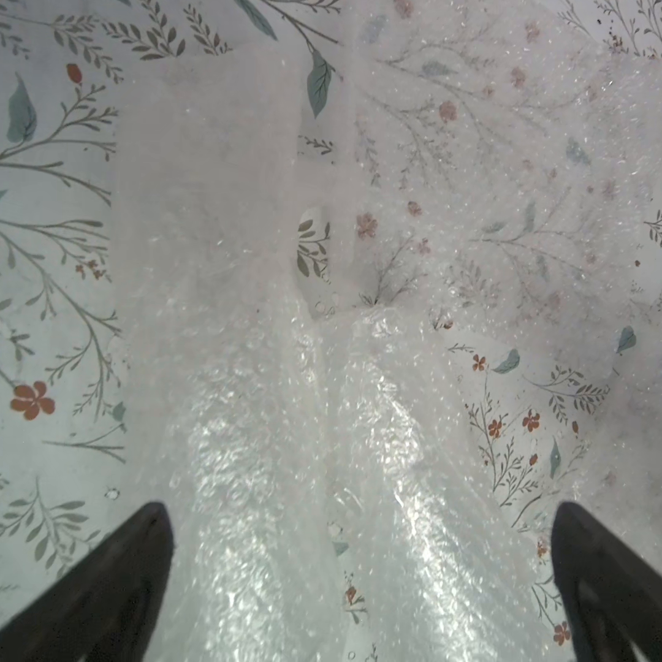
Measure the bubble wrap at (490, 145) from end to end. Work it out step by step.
Real span: about 24.8 cm
Opposite edges: (438, 321), (533, 4)
Apparent span = sqrt((533 - 438)^2 + (321 - 4)^2) = 331 px
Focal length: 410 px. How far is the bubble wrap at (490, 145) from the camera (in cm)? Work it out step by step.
Depth = focal length * real span / apparent span = 410 * 24.8 / 331 = 30.7 cm
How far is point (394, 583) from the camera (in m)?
0.22
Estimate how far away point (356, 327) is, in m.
0.21
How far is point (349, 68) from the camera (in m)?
0.27
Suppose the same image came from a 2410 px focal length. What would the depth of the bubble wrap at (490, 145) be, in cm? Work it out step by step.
Depth = focal length * real span / apparent span = 2410 * 24.8 / 331 = 180.6 cm
